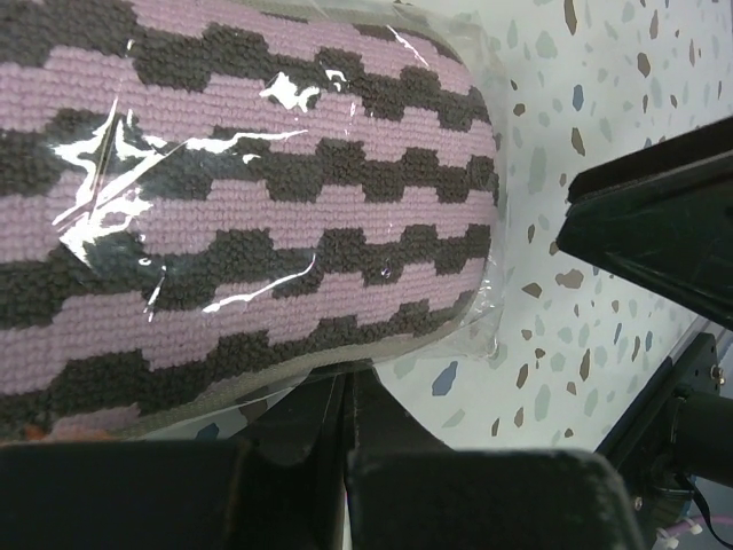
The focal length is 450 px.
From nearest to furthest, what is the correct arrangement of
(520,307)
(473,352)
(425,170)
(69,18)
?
(69,18) → (425,170) → (473,352) → (520,307)

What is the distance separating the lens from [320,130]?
0.096 metres

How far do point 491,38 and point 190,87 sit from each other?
0.181 meters

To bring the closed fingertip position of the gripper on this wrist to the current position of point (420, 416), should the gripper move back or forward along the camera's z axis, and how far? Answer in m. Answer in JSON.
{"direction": "forward", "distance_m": 0.050}

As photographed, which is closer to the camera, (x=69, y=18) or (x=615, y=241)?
(x=69, y=18)

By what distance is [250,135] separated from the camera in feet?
0.285

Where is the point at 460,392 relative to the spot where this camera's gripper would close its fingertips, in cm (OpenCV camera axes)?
(5.0, 3.0, 6.5)

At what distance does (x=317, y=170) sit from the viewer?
0.315 ft

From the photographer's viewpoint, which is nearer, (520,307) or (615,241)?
(615,241)

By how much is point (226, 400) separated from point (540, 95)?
22.8 cm

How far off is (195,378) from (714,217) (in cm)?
11.4

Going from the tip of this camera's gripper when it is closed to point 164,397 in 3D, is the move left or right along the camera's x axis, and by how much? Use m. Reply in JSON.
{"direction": "left", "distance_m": 0.031}

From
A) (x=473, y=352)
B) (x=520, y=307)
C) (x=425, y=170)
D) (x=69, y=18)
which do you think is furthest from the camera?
(x=520, y=307)

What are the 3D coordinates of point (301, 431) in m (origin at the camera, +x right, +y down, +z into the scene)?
(-0.013, 0.027, 0.077)

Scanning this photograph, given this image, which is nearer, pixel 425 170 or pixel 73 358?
pixel 73 358

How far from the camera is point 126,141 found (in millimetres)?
74

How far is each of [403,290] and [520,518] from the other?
0.087 metres

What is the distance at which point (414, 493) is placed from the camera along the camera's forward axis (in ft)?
0.102

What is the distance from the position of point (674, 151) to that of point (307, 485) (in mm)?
174

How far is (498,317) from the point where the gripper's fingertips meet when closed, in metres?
0.107

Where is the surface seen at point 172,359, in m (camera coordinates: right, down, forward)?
(-0.037, 0.015, 0.081)

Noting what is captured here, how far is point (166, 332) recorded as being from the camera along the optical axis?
0.262 ft

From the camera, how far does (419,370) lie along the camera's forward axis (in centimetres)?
19.6

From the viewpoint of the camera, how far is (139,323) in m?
0.077

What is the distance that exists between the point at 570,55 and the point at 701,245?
7.99 inches

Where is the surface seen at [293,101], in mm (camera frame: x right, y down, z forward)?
(-17, -37, 92)

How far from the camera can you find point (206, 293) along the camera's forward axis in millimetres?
84
